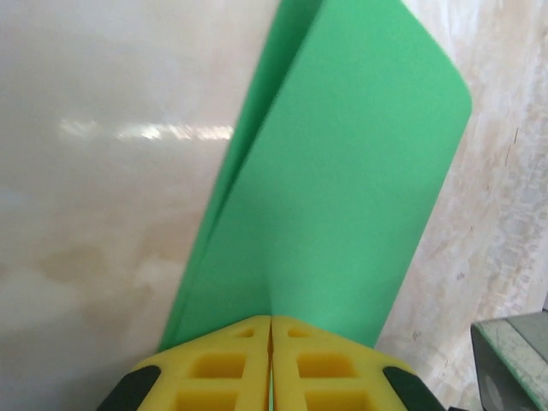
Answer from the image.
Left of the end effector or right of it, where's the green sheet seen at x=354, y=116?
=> right
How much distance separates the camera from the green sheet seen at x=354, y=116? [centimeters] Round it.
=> around 10 centimeters
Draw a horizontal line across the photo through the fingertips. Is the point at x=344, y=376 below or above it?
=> below
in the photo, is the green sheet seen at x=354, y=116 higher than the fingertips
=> yes
